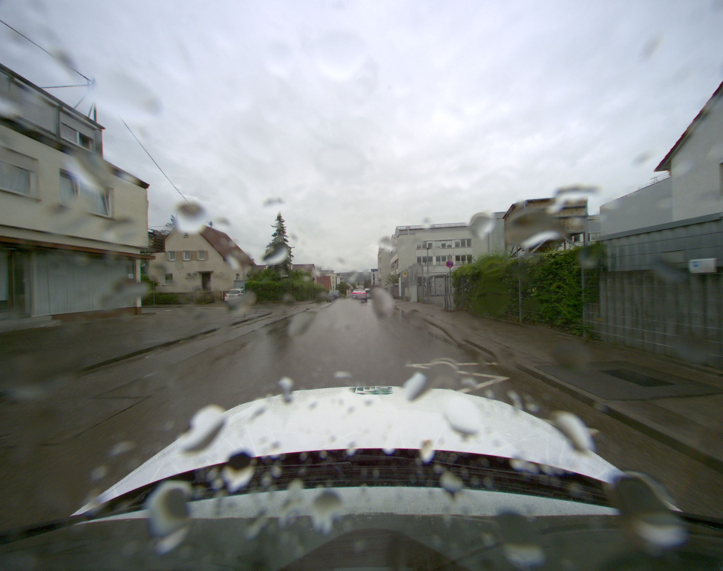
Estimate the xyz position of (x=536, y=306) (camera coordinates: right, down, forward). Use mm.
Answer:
(5027, 655, 8001)

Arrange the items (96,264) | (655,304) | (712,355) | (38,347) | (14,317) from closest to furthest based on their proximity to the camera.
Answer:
1. (712,355)
2. (655,304)
3. (38,347)
4. (14,317)
5. (96,264)

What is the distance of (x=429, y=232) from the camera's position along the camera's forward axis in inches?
2152

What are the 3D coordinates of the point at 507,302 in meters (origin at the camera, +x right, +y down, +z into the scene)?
(5.04, 0.64, 9.66)

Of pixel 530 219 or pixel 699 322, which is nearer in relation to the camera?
pixel 699 322

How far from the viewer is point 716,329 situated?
409cm

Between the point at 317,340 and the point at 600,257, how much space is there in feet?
23.3

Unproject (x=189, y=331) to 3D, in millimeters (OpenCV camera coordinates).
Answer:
(-6353, 1696, 9714)

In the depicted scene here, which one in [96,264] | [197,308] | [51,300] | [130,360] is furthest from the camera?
[197,308]

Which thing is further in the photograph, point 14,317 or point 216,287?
point 216,287

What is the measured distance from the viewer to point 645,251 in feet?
17.2

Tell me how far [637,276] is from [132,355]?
36.5ft

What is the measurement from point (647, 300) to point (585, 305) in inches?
51.8

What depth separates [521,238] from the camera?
13109 mm

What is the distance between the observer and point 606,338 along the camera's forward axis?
19.3 ft

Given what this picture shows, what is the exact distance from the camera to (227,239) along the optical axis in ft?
131

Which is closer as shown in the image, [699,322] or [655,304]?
[699,322]

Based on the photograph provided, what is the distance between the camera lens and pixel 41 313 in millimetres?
9863

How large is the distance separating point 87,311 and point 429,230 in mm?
51100

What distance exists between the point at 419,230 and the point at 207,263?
1508 inches

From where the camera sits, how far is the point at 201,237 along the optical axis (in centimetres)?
3198

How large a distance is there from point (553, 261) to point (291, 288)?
27.5 meters

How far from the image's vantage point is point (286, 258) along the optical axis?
32.6m
